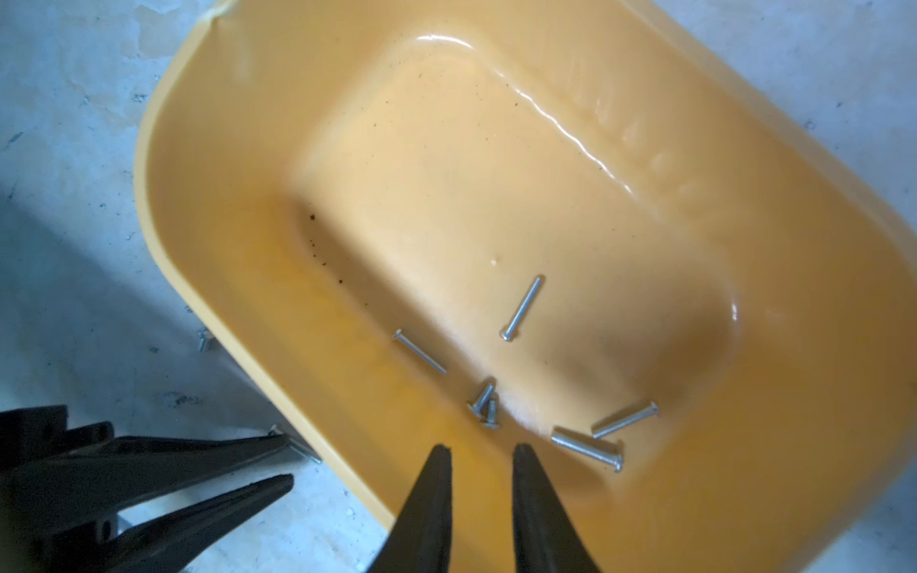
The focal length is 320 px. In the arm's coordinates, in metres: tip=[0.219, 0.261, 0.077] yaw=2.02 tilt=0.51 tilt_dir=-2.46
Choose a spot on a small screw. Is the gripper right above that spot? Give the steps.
Small screw: at (488, 422)
Spot straight below the gripper: (481, 397)
Offset right in the picture ≈ 0.003 m
Offset up in the picture ≈ -0.012 m
Picture right, in the arm's axes = (cos(yaw), sin(yaw)) = (cos(2.02), sin(2.02)) = (-0.434, 0.901)
Picture up, in the arm's axes = (-sin(yaw), cos(yaw)) = (-0.901, -0.434)
Move = offset right × picture right + offset up × picture up = 0.003 × (-0.434, 0.901) + (-0.012) × (-0.901, -0.434) = (0.010, 0.008) m
Target = tip + move = (0.219, 0.261) + (0.010, 0.008) = (0.229, 0.269) m
Distance to move = √(0.010² + 0.008²) = 0.013 m
Lined up (within 0.02 m)? 0.013 < 0.02, so yes
